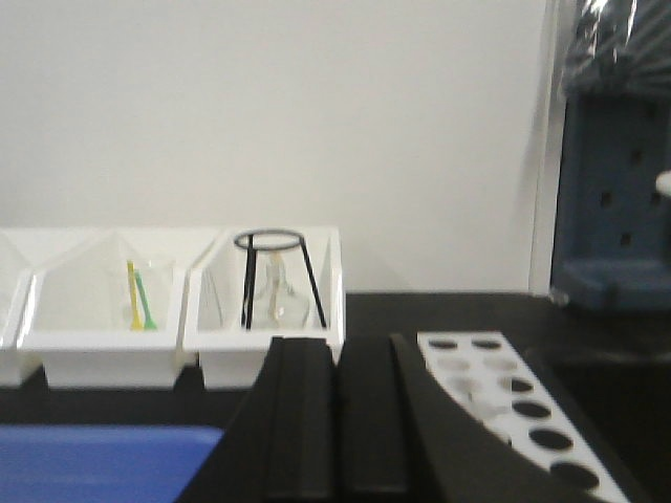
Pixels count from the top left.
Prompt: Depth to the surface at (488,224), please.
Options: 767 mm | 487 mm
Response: 767 mm

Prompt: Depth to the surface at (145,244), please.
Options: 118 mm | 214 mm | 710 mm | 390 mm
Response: 710 mm

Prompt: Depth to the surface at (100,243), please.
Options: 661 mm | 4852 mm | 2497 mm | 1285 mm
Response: 661 mm

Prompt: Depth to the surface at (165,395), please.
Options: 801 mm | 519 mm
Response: 519 mm

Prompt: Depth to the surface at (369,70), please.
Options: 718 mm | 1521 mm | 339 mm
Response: 718 mm

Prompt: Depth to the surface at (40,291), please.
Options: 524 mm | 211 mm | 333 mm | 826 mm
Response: 524 mm

